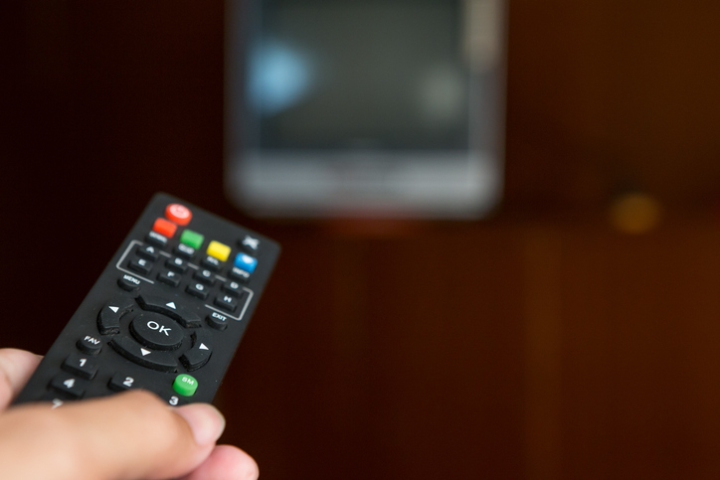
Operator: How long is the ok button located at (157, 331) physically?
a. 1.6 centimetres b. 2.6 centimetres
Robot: a
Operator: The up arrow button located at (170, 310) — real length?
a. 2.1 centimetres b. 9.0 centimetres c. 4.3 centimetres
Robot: a
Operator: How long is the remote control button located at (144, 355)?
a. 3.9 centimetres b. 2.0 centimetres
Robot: b
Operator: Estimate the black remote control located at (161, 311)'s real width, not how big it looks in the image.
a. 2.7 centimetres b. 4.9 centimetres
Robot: b
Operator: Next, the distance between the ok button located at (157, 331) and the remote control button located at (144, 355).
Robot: 1.0 centimetres.
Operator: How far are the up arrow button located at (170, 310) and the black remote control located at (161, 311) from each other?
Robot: 0.3 centimetres.
